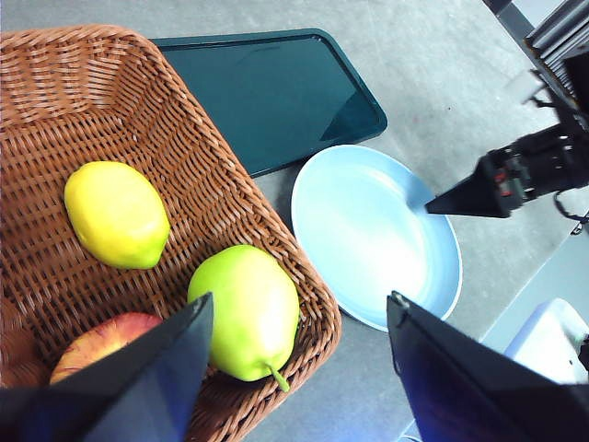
After a quarter turn clockwise of the image, which of the bright green stemmed fruit near x=247, y=308 or the small oval yellow lemon near x=117, y=213 lies closer to the left edge? the bright green stemmed fruit
Looking from the camera, should the label 'the red apple near x=101, y=343 is on the right of the bright green stemmed fruit near x=247, y=308' be rejected? yes
Nudging the red apple near x=101, y=343 sideways with fingers on its left side in the camera's view: away from the gripper or toward the gripper? toward the gripper
To grab the small oval yellow lemon near x=117, y=213, should the gripper head right or left in the camera's view? left
